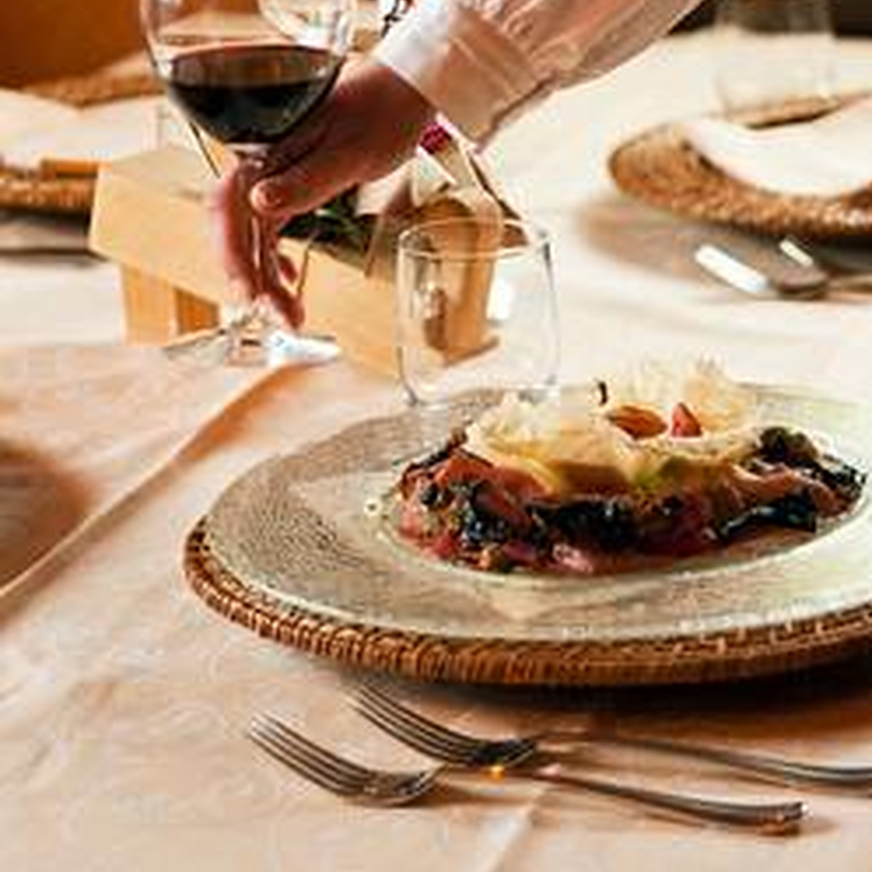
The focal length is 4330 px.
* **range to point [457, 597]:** 1.68 m
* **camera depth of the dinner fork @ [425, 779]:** 1.58 m
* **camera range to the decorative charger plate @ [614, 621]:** 1.65 m
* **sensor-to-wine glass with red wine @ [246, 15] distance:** 1.80 m
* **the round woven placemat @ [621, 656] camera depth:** 1.62 m
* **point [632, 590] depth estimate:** 1.68 m
